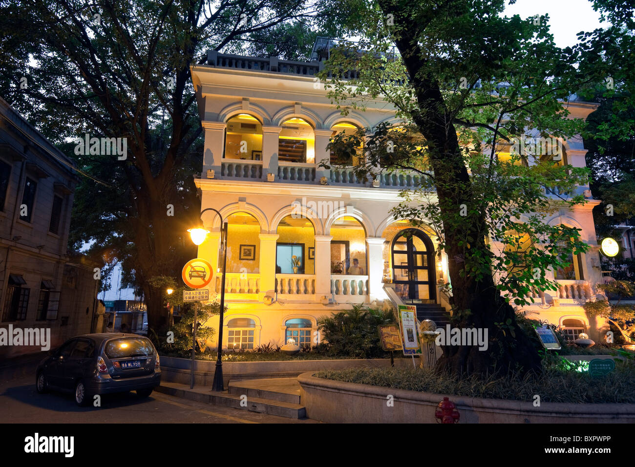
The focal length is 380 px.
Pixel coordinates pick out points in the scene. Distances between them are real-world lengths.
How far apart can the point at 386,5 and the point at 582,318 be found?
13.8 metres

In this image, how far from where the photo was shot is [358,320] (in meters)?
12.9

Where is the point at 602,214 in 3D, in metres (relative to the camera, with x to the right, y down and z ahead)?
(13.24, -0.87, 17.81)

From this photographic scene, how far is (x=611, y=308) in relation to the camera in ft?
47.9

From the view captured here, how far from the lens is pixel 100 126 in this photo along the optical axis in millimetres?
15336

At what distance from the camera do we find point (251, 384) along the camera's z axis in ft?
33.3

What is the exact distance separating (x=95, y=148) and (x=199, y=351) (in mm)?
10674

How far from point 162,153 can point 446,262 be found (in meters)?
16.1

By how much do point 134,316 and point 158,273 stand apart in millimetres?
33941

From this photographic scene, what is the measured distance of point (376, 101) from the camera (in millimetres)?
16078

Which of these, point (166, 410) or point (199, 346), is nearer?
point (166, 410)

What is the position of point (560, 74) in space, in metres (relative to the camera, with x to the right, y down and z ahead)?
(4.60, -3.02, 7.25)

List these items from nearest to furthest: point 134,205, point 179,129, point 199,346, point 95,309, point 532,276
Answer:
point 532,276 < point 199,346 < point 179,129 < point 134,205 < point 95,309

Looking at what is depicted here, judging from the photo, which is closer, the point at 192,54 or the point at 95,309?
the point at 192,54

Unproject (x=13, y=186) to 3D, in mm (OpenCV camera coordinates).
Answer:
(-12472, -1916, 15758)

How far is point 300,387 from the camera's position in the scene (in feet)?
29.0

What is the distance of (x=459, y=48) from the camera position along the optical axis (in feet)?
24.8

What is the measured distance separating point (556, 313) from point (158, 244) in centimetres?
1572

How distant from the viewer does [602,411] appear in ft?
18.2

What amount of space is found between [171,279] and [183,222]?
8157 mm

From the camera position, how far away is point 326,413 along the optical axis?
7754 millimetres

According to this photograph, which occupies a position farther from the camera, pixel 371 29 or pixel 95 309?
pixel 95 309

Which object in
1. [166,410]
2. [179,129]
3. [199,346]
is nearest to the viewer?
[166,410]
